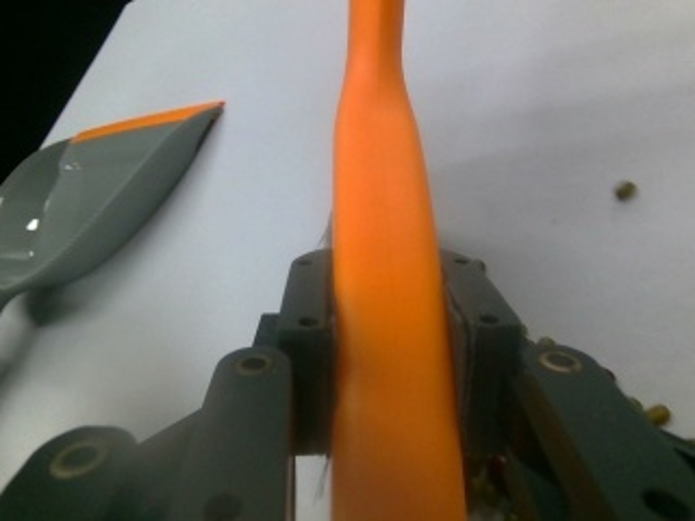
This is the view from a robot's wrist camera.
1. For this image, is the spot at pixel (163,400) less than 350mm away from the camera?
yes
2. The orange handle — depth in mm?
82mm
